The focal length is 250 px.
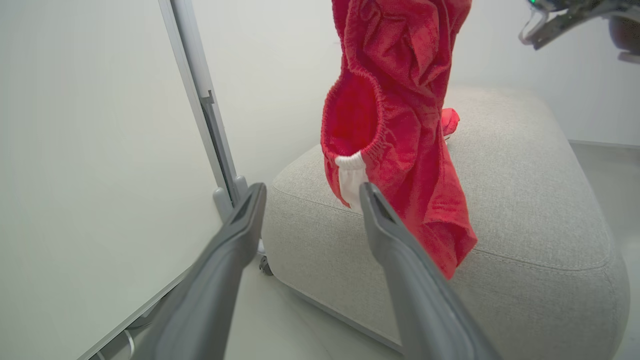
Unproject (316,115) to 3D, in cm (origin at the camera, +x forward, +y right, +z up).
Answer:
(106.6, -1.9, 24.3)

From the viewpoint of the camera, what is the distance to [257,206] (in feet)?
0.29

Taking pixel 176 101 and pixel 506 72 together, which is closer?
pixel 176 101

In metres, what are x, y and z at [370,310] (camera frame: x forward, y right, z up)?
(0.407, 0.082, -0.233)

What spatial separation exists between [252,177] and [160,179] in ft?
0.95

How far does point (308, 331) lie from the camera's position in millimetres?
564

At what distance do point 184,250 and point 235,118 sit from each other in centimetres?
39.2

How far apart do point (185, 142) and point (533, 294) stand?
2.300ft

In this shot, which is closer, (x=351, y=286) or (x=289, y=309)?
(x=351, y=286)

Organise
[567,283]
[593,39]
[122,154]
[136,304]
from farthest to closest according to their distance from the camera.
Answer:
[593,39]
[136,304]
[122,154]
[567,283]

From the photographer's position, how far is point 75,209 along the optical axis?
1.453ft

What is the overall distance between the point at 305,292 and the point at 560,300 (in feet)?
1.33

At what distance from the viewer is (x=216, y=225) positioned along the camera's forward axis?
2.392 ft

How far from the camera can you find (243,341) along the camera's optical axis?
56.0 centimetres

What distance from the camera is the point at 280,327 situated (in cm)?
57.9

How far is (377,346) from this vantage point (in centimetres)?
51.8

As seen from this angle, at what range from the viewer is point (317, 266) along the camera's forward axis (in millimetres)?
442

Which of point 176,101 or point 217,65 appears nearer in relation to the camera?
point 176,101

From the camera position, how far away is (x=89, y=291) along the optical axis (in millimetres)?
478

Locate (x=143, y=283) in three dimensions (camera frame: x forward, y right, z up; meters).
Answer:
(0.571, -0.426, -0.267)

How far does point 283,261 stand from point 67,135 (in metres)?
0.46

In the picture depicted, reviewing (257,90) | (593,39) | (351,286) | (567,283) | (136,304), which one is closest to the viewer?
(567,283)

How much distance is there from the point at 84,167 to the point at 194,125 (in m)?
0.24
